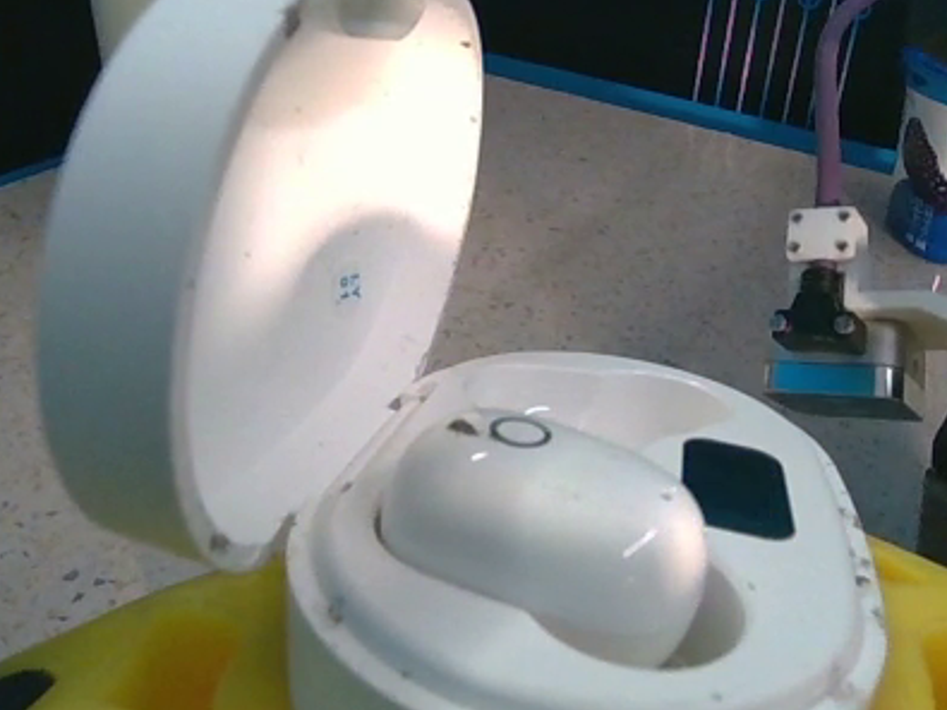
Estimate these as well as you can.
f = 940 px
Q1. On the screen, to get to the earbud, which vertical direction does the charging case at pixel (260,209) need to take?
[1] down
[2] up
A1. 1

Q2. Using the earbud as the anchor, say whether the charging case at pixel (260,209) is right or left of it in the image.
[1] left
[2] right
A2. 1

